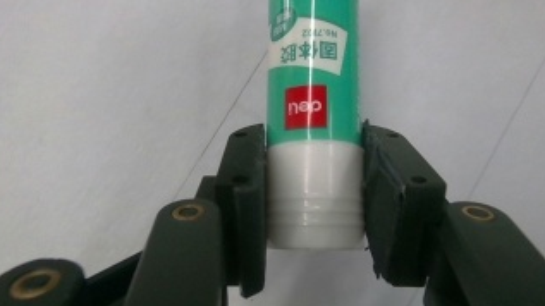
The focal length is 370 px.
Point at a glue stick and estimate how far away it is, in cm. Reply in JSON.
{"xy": [313, 117], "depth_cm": 8.4}
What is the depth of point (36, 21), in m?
0.161
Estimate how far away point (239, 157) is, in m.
0.084
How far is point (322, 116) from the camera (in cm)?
8.4
